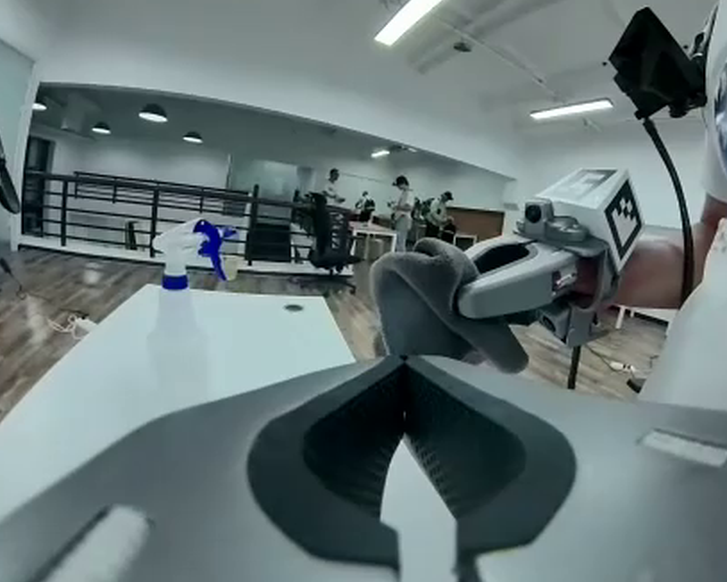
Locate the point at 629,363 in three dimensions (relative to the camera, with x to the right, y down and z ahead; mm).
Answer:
(2508, 869, 1929)

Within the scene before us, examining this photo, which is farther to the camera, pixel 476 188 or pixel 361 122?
pixel 476 188

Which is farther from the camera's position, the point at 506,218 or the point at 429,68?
the point at 506,218

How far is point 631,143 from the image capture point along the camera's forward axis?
2.495 m

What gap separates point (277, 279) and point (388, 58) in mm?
3446

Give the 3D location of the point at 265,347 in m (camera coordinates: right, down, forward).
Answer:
(-0.231, 0.137, 0.644)

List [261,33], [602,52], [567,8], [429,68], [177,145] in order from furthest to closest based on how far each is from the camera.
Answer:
[177,145]
[429,68]
[261,33]
[602,52]
[567,8]

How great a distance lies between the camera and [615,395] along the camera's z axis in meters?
1.566

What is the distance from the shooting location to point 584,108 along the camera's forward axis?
82.78 inches

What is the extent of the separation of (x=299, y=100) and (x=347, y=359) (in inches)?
136.70

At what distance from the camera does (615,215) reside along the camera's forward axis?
155 millimetres

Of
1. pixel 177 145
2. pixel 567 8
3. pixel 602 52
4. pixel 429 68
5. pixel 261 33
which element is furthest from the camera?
pixel 177 145

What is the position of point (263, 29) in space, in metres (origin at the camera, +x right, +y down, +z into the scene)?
(-1.403, -3.123, 2.315)

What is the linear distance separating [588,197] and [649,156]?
4.884 metres

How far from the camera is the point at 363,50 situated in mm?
2770

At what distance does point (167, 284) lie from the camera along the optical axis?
0.984ft

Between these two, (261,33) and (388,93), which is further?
(388,93)

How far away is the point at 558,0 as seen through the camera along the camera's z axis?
3.653ft

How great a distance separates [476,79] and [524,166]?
2144mm

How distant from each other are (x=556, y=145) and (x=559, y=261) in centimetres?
541.0

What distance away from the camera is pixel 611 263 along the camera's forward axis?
16.7cm

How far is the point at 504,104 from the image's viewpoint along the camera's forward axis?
3.342 meters

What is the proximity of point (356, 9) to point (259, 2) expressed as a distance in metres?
1.251
